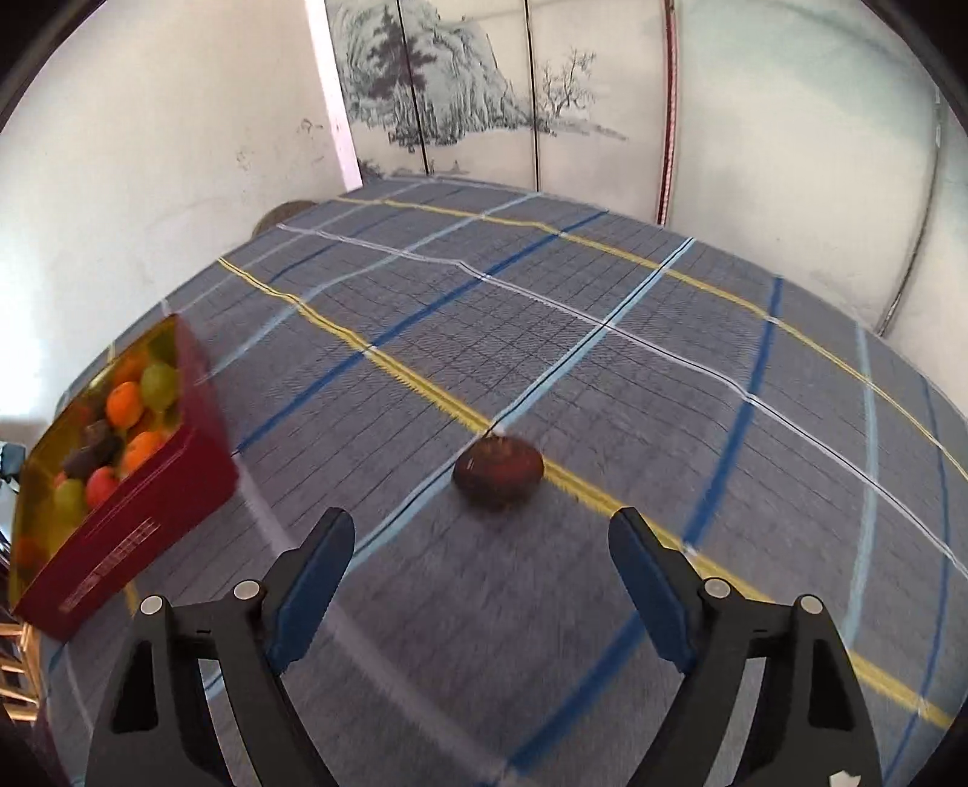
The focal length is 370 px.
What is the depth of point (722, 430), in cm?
16.3
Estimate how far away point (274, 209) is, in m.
1.29
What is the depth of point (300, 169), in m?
1.29
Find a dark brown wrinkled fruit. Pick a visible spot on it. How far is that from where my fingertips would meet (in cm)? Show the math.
Where the fingertips would meet: pixel (484, 513), depth ≈ 12.9 cm
Dark brown wrinkled fruit: pixel (499, 471), depth ≈ 13.6 cm
Ahead = object depth − fingertip depth = 13.6 − 12.9 = 0.7 cm
Right of the fingertips ≈ 0.6 cm
Down from the fingertips ≈ -1.4 cm
Straight-line distance = √(ahead² + right² + down²) = √(0.7² + 0.6² + (-1.4)²) = 1.7 cm
